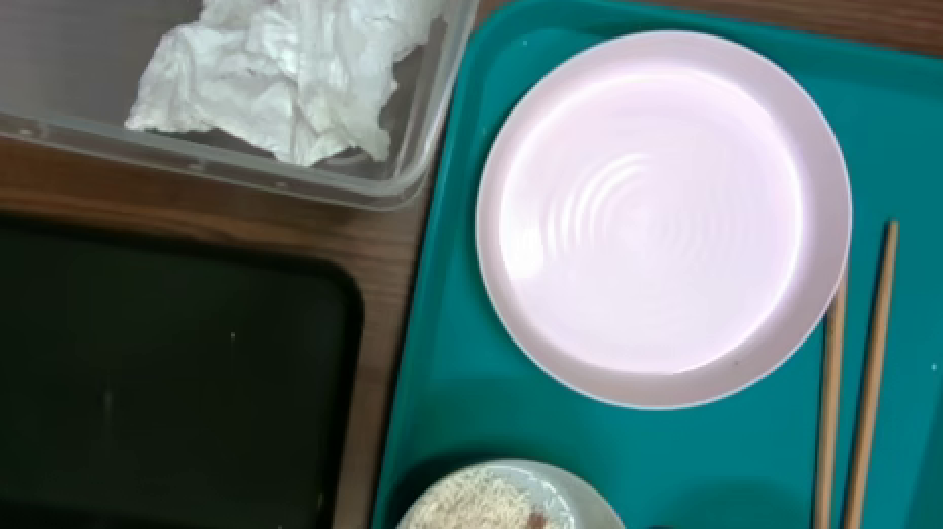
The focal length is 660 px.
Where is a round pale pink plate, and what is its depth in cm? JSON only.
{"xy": [662, 205], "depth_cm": 33.8}
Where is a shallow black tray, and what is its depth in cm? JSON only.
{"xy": [63, 375], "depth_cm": 35.3}
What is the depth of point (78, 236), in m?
0.346
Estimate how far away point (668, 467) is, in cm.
35.6
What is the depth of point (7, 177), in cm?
34.6
